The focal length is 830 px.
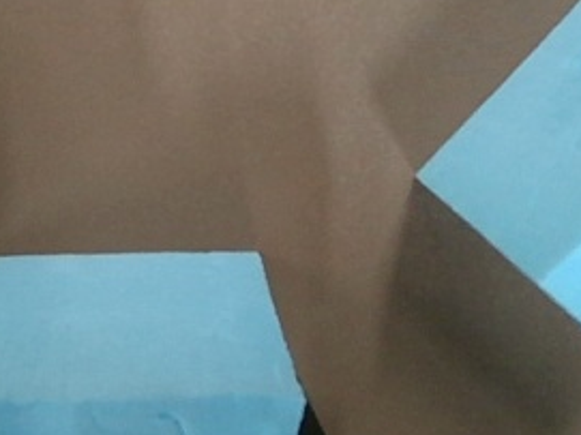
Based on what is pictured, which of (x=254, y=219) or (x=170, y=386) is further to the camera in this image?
(x=254, y=219)

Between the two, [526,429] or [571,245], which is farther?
[526,429]

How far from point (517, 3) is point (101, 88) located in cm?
8.6

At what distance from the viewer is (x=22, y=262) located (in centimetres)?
16.4

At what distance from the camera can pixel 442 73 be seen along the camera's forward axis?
0.175 m

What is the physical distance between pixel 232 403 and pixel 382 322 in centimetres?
6.9

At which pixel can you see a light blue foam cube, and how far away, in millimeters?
(108, 427), 125 millimeters

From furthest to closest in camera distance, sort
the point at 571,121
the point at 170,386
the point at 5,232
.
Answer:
the point at 5,232, the point at 571,121, the point at 170,386

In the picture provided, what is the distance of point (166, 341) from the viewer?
0.139 metres

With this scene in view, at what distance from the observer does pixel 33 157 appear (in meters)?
0.166

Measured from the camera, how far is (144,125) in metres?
0.168

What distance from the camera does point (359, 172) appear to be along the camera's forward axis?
178mm

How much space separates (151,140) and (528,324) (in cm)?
9.3

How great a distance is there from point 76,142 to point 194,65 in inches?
1.14

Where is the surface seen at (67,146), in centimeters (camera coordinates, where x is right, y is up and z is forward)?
(-4.6, 1.4, 16.6)

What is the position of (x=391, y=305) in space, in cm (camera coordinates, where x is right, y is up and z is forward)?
(2.1, -1.9, 18.9)

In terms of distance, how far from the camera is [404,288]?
0.618ft

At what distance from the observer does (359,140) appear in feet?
0.578
